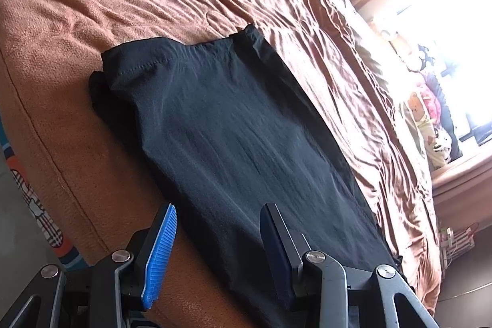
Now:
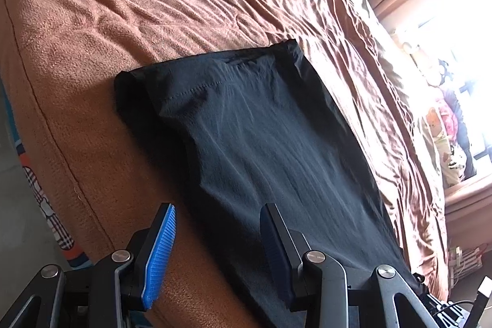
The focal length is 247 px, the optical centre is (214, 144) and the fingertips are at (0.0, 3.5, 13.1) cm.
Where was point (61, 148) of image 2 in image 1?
[45, 143]
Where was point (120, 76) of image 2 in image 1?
[93, 75]
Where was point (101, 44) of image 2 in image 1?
[77, 48]
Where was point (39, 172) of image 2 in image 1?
[26, 169]
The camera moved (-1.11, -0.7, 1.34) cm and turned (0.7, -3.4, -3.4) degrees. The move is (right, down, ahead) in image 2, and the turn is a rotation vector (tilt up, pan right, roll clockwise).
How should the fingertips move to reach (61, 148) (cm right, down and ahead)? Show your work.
Same point in image 1: (45, 143)
Lens distortion: too large to triangulate
Depth by eye ≈ 11.5 cm
Right of the camera ≈ -8.3 cm
Down from the camera ≈ 0.2 cm
From the fingertips = (right, down, depth) - fingertips = (-8.3, 0.2, 11.5) - (0.0, 3.5, 13.1) = (-8.3, -3.3, -1.6) cm
Between the fingers? no
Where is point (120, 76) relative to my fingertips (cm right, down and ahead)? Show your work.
Same point in image 1: (93, 75)
Lens distortion: too large to triangulate
Depth by eye ≈ 13.4 cm
Right of the camera ≈ -5.6 cm
Down from the camera ≈ -4.0 cm
From the fingertips = (right, down, depth) - fingertips = (-5.6, -4.0, 13.4) - (0.0, 3.5, 13.1) = (-5.6, -7.5, 0.3) cm
Between the fingers? no
